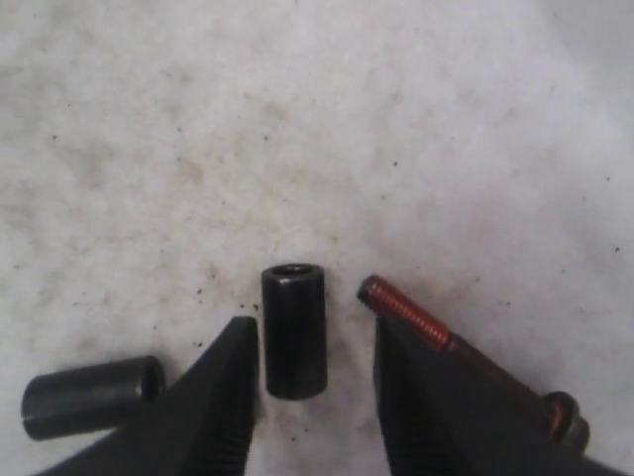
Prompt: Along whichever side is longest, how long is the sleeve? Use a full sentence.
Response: In real life, the sleeve is about 37 mm long.

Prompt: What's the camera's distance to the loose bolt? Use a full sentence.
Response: Seen from the camera, the loose bolt lies at a depth of 139 mm.

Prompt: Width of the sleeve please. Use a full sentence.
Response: The real width of the sleeve is roughly 17 mm.

